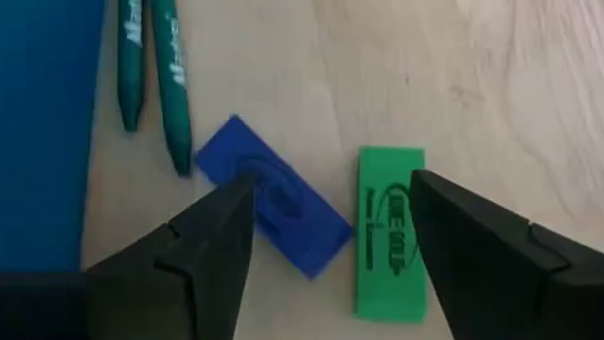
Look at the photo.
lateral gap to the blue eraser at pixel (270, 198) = 17 mm to the left.
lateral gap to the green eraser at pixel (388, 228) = 15 mm to the right.
